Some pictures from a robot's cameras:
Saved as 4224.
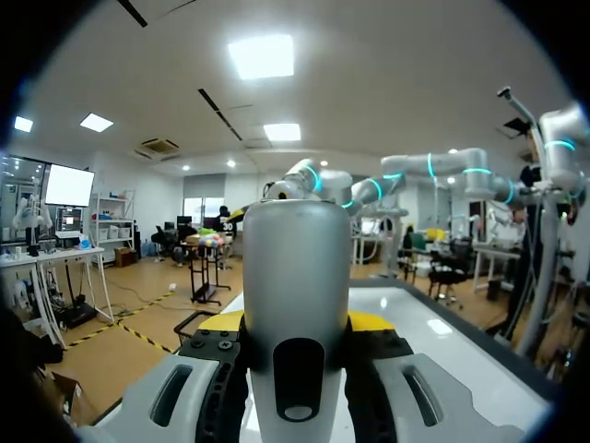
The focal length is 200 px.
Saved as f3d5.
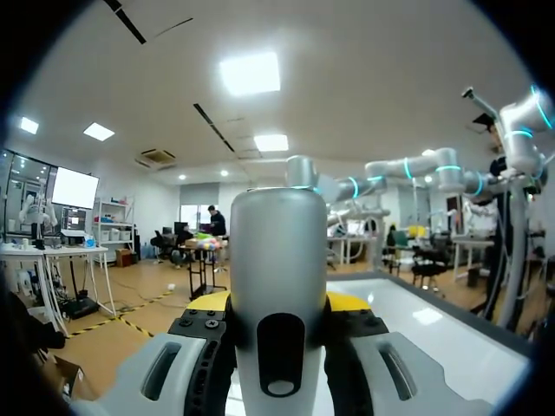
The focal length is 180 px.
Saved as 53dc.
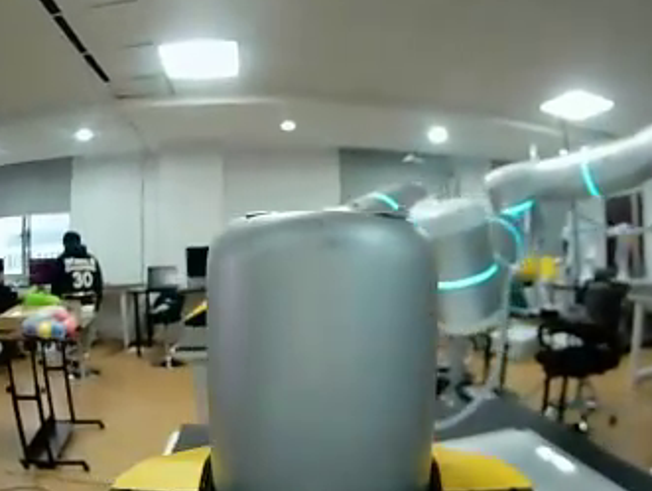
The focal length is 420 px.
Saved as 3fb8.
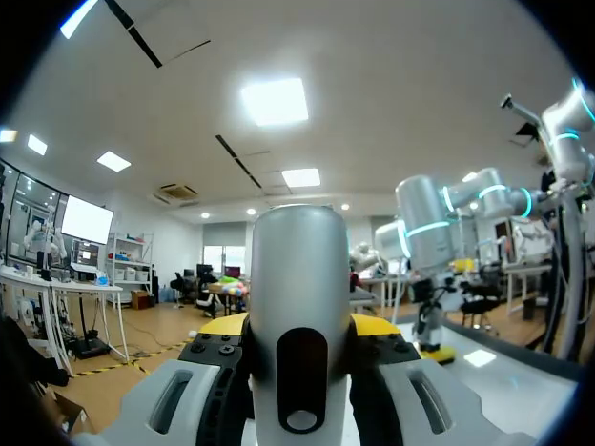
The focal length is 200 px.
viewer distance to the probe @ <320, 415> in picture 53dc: 0.07 metres.
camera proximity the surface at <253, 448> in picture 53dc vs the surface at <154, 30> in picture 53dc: The surface at <253, 448> in picture 53dc.
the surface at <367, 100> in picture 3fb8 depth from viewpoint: 1.77 metres.
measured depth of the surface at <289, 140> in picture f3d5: 3.28 metres.
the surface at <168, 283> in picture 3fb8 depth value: 4.38 metres.
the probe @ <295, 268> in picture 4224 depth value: 0.07 metres.
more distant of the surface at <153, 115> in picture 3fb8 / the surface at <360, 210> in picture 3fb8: The surface at <360, 210> in picture 3fb8.
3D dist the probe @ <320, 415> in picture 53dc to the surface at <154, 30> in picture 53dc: 3.03 metres.
